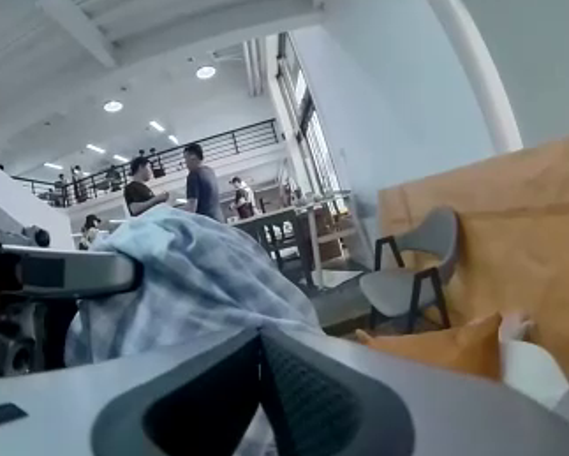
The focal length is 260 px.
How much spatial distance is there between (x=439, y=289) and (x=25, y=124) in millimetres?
3726

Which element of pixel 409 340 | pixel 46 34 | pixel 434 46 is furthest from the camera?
pixel 46 34

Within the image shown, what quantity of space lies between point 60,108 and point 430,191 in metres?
3.225

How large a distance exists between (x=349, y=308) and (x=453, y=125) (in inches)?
54.71

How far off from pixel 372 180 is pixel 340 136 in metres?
0.754

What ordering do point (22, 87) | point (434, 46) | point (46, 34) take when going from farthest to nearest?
1. point (22, 87)
2. point (46, 34)
3. point (434, 46)

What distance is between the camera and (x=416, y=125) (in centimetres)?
143.3

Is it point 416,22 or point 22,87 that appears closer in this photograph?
point 416,22

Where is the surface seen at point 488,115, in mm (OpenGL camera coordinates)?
(885, 454, -940)

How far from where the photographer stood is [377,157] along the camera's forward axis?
2.062 metres

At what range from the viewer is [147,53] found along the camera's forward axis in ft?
6.070

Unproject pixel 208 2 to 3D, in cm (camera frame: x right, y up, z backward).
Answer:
(-61.3, 191.4, -174.2)

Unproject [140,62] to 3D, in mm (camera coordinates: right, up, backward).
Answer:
(-1252, 1440, -1859)

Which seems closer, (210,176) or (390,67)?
(390,67)

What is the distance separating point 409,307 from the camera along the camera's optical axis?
122.1 cm

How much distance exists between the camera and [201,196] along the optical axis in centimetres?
270.6

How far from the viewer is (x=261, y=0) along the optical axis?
1.887 metres

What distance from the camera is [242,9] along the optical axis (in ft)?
6.176

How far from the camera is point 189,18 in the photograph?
1.844 meters

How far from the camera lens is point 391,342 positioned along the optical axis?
0.676 m

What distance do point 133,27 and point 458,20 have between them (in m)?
2.392

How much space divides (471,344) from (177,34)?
8.950 feet

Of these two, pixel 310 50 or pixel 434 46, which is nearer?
pixel 434 46
